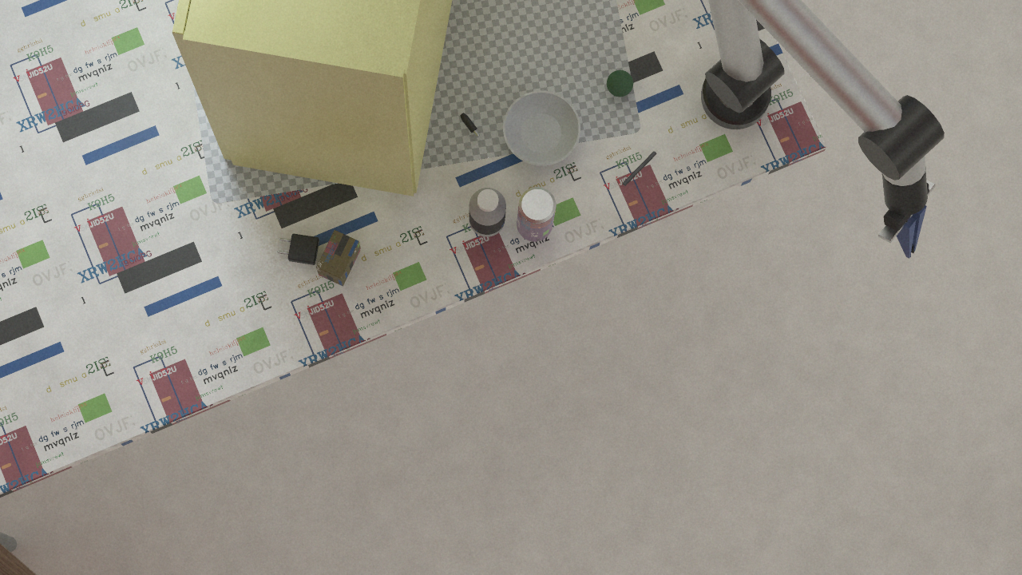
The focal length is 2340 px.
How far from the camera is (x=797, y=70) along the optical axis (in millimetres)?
4321

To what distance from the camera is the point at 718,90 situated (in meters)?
3.378

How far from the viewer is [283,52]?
2.831 m

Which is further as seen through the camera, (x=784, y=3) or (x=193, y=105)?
(x=193, y=105)

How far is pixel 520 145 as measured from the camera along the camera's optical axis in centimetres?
346.4

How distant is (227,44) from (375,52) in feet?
0.589

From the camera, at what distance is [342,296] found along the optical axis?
3425 millimetres

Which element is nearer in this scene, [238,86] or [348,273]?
[238,86]

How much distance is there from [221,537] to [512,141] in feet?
3.535

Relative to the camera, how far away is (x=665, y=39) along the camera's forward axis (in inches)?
138.11

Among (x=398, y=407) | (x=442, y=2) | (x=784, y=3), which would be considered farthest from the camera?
(x=398, y=407)

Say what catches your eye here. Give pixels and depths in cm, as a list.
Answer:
- ball (619, 83): 345.2 cm
- box (338, 258): 337.5 cm

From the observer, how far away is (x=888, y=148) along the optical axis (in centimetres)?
307.9

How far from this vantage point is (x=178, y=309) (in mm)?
3416

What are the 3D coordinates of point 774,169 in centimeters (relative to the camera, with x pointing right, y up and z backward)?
(39.2, 17.5, -348.4)

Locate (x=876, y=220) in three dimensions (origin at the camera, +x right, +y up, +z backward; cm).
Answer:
(66.6, 12.1, -427.1)

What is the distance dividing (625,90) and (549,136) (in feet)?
0.430

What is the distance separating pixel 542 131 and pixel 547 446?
0.876 meters
